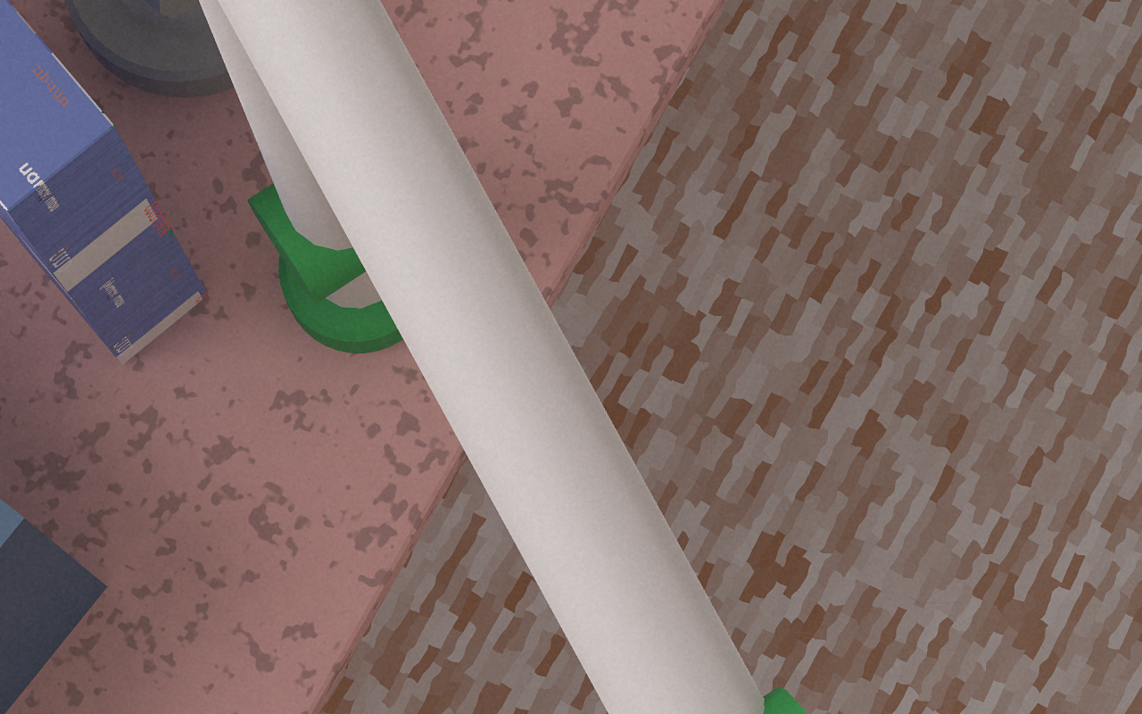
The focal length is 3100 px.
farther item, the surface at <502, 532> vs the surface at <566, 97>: The surface at <502, 532>
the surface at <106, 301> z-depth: 1.37 metres
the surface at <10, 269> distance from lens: 1.49 metres
